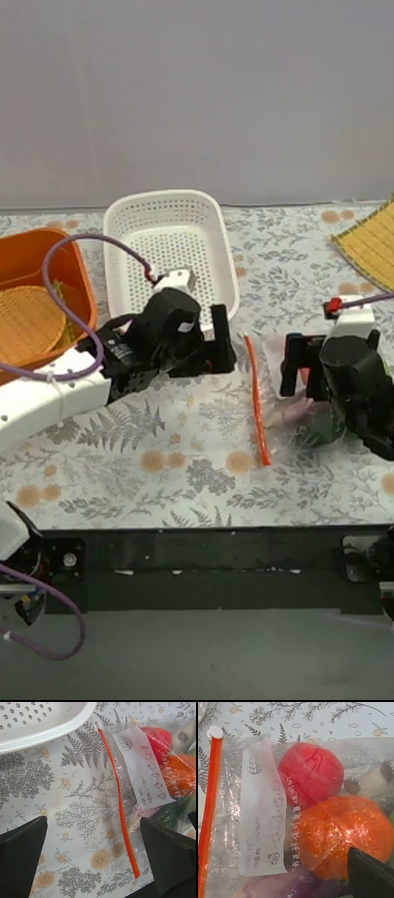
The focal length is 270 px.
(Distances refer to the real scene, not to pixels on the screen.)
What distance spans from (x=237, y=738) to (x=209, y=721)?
4.4 cm

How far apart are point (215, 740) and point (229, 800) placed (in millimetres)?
69

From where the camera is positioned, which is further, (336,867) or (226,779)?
(226,779)

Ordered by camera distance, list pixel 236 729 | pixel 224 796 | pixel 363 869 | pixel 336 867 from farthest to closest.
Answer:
pixel 236 729 → pixel 224 796 → pixel 336 867 → pixel 363 869

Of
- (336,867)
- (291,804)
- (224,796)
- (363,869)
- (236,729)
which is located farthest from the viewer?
(236,729)

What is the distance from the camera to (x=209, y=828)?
0.244 metres

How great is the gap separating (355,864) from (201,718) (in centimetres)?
26.7

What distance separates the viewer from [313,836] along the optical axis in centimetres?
19.8

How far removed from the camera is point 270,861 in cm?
21.8

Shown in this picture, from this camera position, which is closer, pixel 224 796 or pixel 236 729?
pixel 224 796

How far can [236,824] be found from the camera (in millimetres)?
298

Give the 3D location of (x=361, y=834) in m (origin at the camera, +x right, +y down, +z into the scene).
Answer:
(0.046, 0.025, 0.192)

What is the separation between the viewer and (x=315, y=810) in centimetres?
21.2

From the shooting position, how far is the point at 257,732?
1.074ft

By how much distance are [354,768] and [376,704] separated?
0.085 metres

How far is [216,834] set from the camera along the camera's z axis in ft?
0.970

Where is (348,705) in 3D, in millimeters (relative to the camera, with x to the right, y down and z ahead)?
(63, -112, 331)

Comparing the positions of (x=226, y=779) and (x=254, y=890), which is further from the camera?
(x=226, y=779)

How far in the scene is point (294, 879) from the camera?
223 millimetres

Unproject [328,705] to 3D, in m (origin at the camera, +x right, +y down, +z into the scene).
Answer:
(0.039, -0.113, 0.333)

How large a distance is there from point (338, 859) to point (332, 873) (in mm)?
14

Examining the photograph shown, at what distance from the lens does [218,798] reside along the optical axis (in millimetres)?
306

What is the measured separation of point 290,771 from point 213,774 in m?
0.079
